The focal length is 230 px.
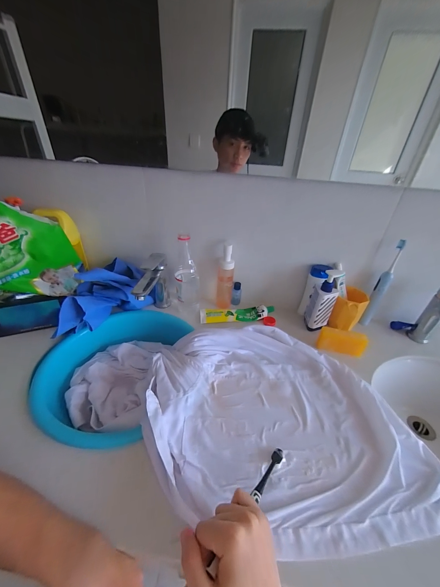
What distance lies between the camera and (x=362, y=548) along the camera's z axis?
0.287 metres

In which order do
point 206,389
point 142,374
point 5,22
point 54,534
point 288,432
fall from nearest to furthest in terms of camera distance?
point 54,534
point 288,432
point 206,389
point 142,374
point 5,22

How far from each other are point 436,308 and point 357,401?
33.8cm

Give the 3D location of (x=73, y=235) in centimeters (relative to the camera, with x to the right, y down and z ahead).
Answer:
(-40.7, -16.1, 63.1)

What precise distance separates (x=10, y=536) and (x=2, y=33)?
75.85 inches

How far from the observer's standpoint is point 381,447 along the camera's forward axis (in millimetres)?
374

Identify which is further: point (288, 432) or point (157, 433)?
point (288, 432)

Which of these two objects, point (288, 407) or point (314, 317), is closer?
point (288, 407)

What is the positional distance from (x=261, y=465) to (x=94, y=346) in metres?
0.471

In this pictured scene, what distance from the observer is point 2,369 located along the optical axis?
54.1 cm

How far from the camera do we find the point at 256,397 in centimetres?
45.2

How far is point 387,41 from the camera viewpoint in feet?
4.713

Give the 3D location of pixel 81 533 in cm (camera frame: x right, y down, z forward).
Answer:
(-16.6, 28.7, 27.3)

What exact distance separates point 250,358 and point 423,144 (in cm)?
229.3

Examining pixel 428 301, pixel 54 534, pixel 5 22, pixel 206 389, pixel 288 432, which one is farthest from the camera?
pixel 5 22

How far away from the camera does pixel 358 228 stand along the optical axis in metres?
0.570

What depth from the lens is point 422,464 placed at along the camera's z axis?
0.364 m

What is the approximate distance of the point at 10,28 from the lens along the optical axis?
112.2 cm

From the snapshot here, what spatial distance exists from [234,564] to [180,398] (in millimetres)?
240

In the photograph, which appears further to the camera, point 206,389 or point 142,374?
point 142,374

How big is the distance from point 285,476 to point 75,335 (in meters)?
0.531

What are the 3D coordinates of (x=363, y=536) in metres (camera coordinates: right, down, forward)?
(0.186, 0.315, 0.296)

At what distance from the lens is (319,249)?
2.085 ft
